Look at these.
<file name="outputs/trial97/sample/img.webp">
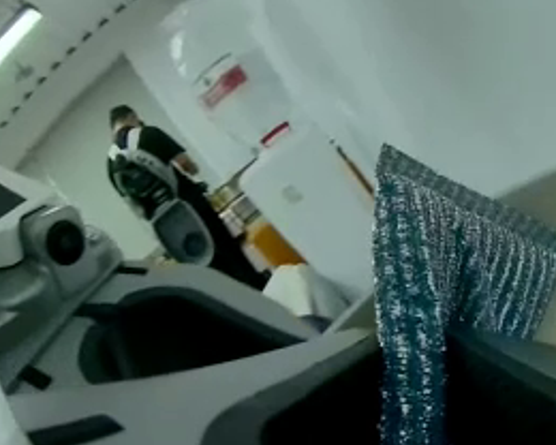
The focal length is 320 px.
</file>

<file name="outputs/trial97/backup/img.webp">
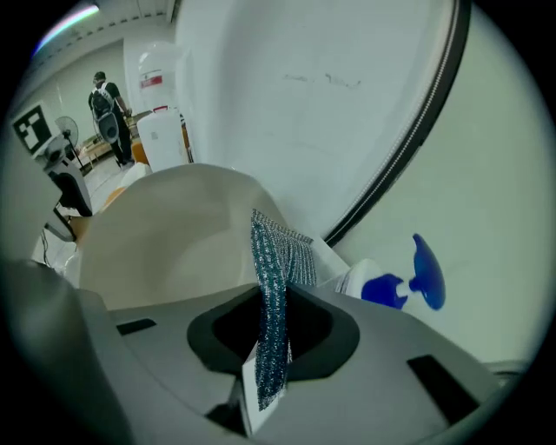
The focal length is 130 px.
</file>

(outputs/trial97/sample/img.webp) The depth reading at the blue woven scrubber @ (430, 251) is 92 mm.
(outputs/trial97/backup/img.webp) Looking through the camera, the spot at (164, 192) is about 195 mm away.
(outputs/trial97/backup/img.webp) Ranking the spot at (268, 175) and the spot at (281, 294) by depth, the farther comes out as the spot at (268, 175).
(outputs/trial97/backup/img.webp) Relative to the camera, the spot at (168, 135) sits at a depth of 685 mm.
